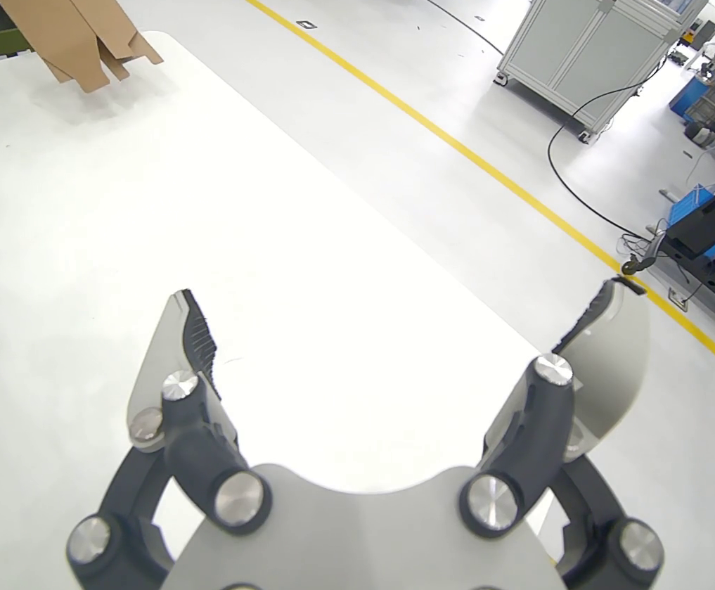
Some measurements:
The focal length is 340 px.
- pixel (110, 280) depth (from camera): 37 cm
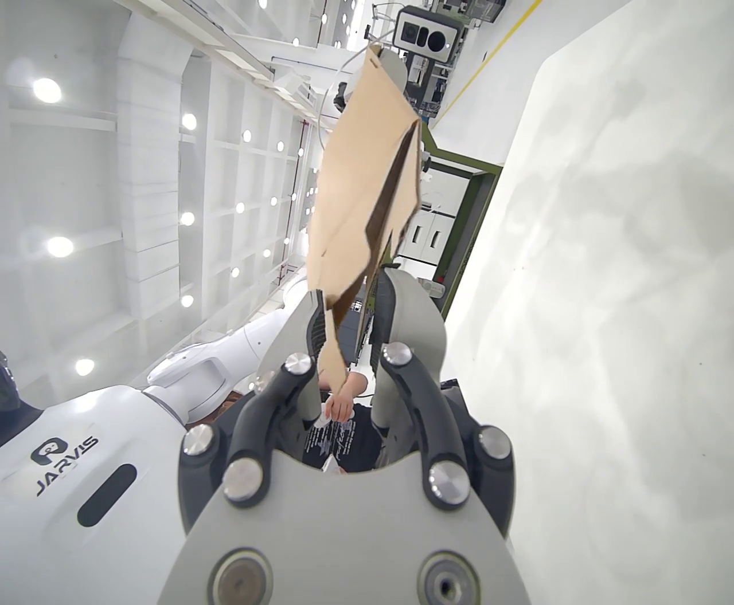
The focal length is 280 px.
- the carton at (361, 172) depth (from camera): 14 cm
